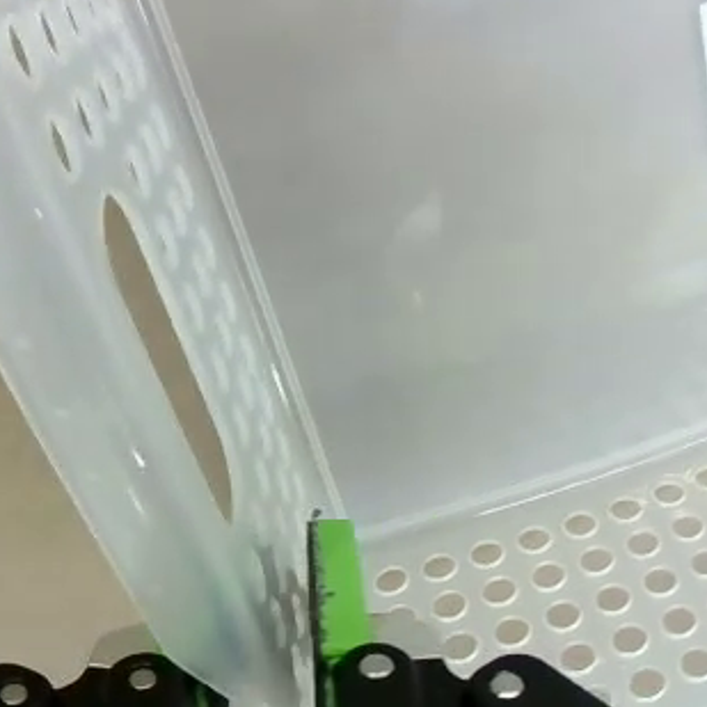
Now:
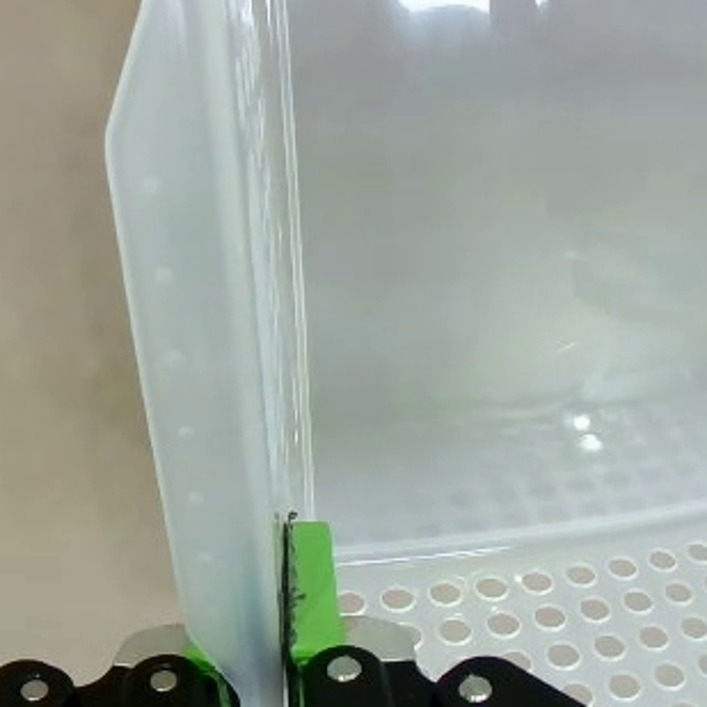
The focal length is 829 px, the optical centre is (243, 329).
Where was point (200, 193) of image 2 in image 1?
moved
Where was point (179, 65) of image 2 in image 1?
moved
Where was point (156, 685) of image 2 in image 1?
on the gripper
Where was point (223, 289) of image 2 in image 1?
moved
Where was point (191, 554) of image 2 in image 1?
moved
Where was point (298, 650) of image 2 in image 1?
on the gripper
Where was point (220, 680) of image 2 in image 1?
on the gripper
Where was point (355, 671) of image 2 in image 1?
on the gripper
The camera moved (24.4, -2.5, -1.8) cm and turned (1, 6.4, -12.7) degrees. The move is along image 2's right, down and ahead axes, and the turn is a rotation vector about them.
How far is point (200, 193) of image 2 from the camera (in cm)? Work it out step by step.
In image 1: it moved, so can't triangulate
Depth ≈ 8.5 cm
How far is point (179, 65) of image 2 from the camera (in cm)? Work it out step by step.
In image 1: it moved, so can't triangulate
Depth ≈ 8.0 cm
